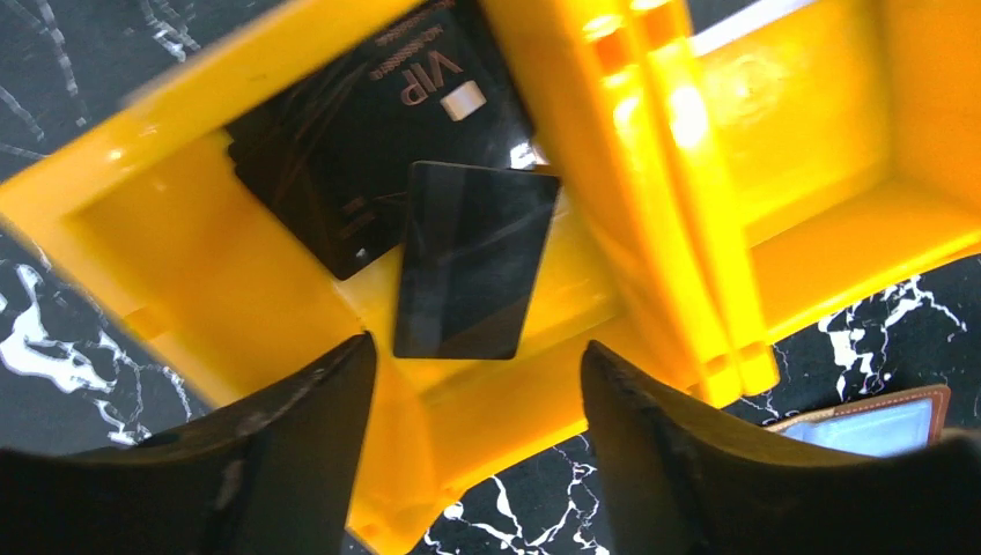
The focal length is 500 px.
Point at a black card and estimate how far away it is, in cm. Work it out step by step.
Pixel: (469, 260)
Opposite edges: (403, 258), (537, 270)
Span in pixels = √((537 − 403)² + (270 − 258)²) = 135 px
Actual span ≈ 5.2 cm
Depth = focal length × actual span ÷ span in pixels = 500 × 5.2 ÷ 135 = 19.3 cm
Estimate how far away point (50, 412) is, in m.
0.20
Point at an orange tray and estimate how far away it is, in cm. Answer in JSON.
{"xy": [174, 289], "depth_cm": 10.8}
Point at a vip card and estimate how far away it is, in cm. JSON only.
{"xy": [370, 127], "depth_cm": 16.0}
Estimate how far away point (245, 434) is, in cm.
7.5
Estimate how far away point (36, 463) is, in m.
0.04
